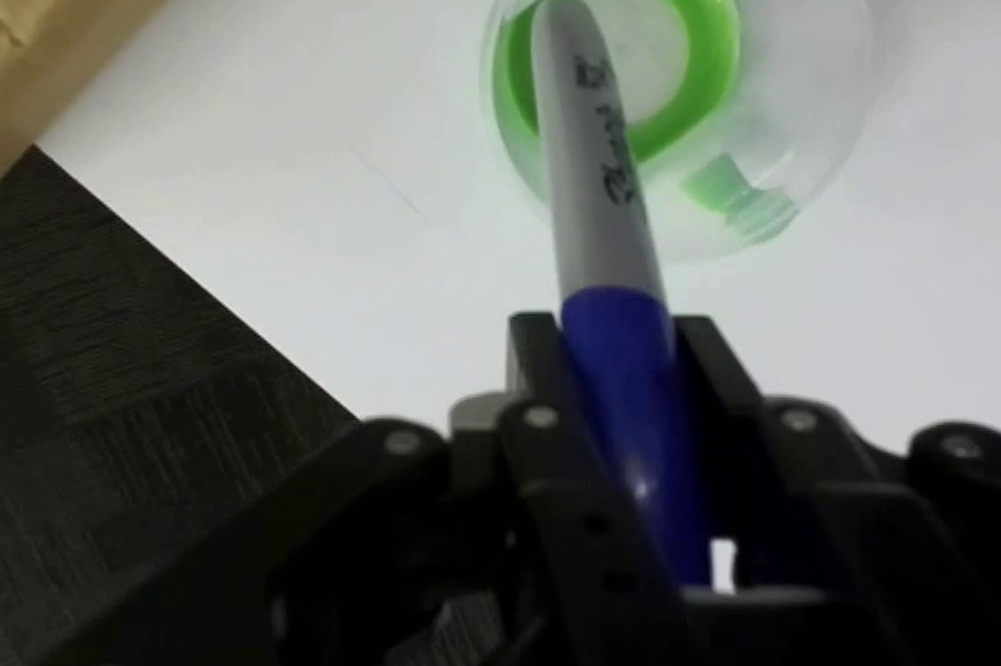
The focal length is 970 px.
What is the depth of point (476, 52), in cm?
28.9
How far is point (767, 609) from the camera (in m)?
0.095
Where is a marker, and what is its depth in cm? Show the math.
Position in the image: (614, 315)
Edges: (562, 306), (662, 282)
Apparent size = √((662 - 562)² + (306 - 282)²) = 103 px
Actual size ≈ 1.8 cm
Distance = focal length × actual size / apparent size = 970 × 1.8 / 103 = 17.0 cm
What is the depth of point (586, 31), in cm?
20.9
